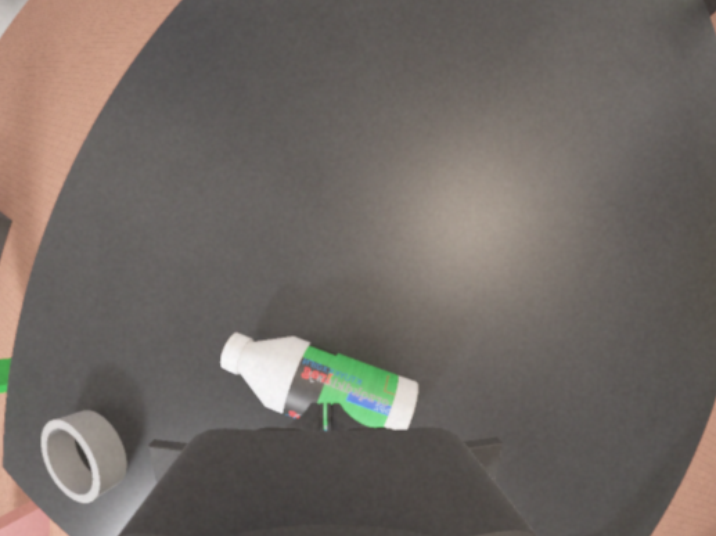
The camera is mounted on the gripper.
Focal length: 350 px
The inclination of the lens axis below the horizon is 82°.
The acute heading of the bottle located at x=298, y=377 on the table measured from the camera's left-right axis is 20°.
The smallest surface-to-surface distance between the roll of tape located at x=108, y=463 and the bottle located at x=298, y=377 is 17.2 centimeters.
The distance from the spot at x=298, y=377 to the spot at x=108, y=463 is 23.5 centimeters.
